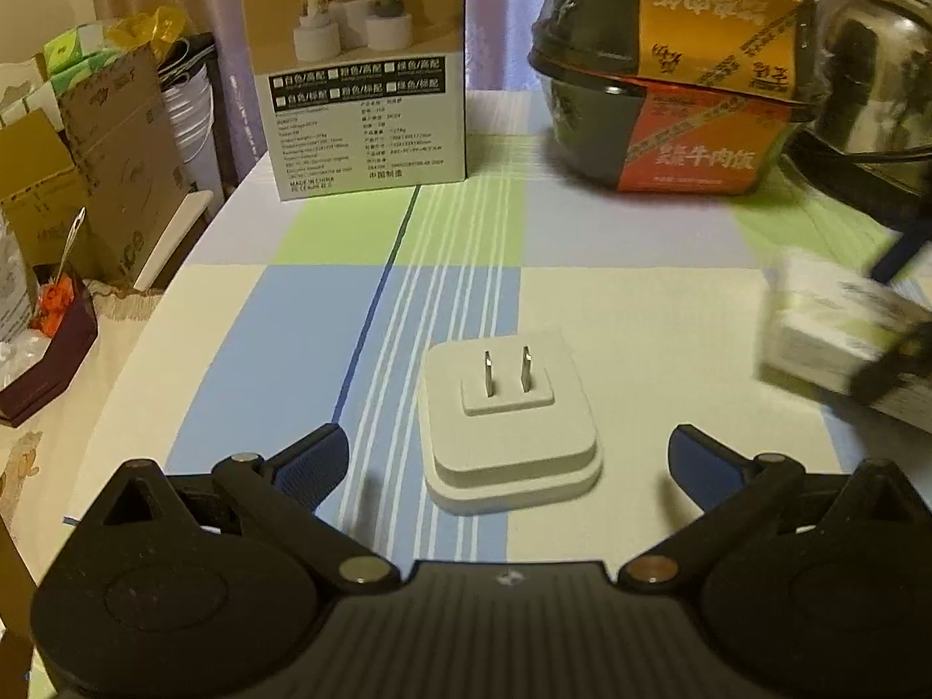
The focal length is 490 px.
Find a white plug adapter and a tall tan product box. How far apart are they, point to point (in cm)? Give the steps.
White plug adapter: at (508, 419), depth ≈ 16.1 cm
Tall tan product box: at (361, 67), depth ≈ 25.7 cm
Offset across the image ≈ 19.9 cm
Depth offset = 25.7 - 16.1 = 9.6 cm
Total distance = sqrt(offset across the image^2 + depth offset^2) = sqrt(19.9^2 + 9.6^2) = 22.1 cm
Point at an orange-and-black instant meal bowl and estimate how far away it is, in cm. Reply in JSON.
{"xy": [670, 67], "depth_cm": 23.8}
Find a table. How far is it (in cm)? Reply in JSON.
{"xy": [269, 350], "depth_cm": 21.5}
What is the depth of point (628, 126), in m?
0.272
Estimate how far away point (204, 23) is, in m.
0.997
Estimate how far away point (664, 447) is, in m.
0.185
